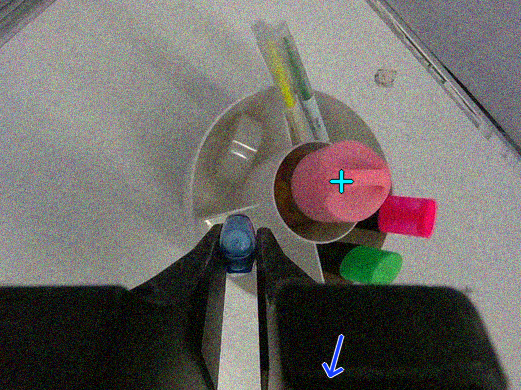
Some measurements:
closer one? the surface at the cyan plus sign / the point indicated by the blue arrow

the point indicated by the blue arrow

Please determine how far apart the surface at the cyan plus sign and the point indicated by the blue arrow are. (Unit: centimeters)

approx. 12.8 cm

